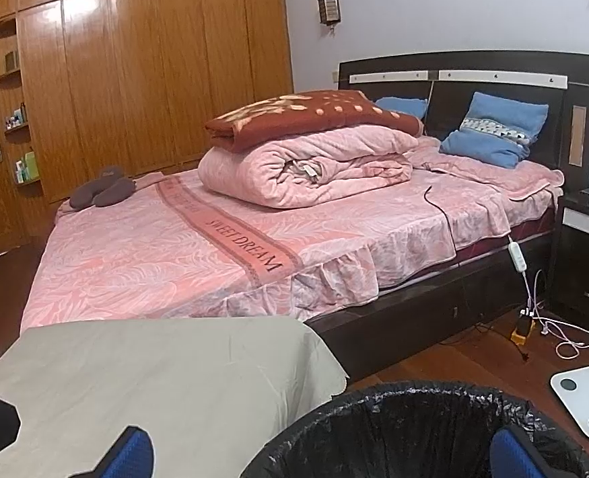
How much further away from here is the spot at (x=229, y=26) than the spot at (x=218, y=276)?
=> 2.26 m.
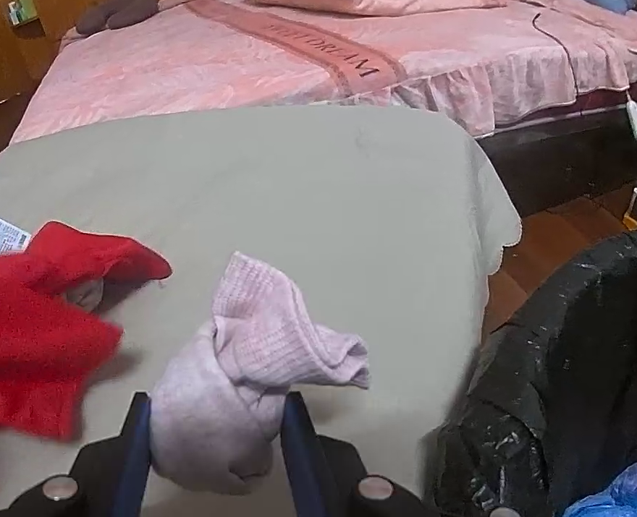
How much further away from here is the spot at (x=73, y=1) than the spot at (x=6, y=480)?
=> 2.17 m.
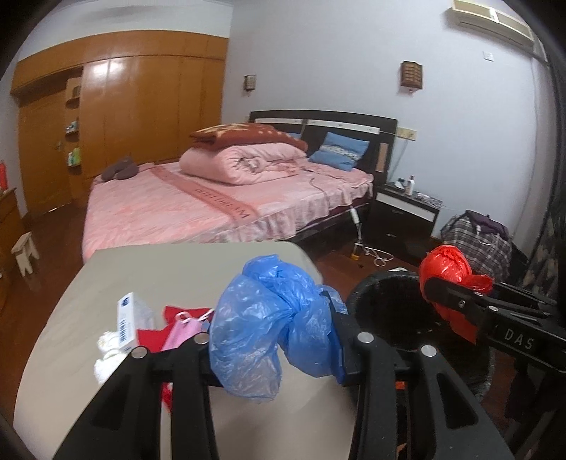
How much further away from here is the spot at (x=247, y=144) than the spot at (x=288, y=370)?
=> 0.88 m.
